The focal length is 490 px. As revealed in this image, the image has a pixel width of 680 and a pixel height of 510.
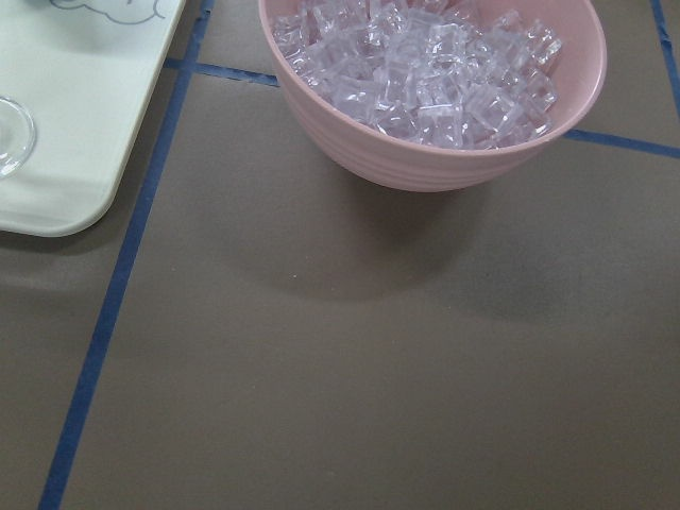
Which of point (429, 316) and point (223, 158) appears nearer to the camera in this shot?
point (429, 316)

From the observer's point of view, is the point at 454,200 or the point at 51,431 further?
the point at 454,200

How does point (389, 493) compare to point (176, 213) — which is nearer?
point (389, 493)

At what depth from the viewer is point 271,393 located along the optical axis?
0.278 meters

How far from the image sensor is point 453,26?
12.45 inches

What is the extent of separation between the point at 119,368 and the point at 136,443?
4.2cm

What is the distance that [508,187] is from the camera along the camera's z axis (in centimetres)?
35.6

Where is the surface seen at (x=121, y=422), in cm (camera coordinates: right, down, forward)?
(-11.6, 8.7, 26.2)

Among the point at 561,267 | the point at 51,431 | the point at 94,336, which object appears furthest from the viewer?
the point at 561,267

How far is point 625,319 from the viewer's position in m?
0.325

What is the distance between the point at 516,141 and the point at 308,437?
21.0 centimetres

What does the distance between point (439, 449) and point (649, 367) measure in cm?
15.1

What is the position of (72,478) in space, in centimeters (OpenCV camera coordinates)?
(-13.5, 11.2, 24.9)

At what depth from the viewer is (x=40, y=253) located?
29.3 centimetres

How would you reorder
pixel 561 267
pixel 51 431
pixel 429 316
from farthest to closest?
pixel 561 267 > pixel 429 316 > pixel 51 431

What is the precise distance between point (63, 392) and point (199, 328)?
7.7 cm

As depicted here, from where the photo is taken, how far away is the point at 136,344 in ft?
0.915

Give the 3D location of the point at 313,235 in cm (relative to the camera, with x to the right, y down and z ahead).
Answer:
(-1.7, -1.5, 32.1)

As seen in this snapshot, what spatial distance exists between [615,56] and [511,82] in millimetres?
183

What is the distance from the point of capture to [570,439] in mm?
288

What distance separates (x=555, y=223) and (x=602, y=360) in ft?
0.320

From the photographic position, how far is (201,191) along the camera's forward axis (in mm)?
323

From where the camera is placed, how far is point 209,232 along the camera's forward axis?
31.3 centimetres
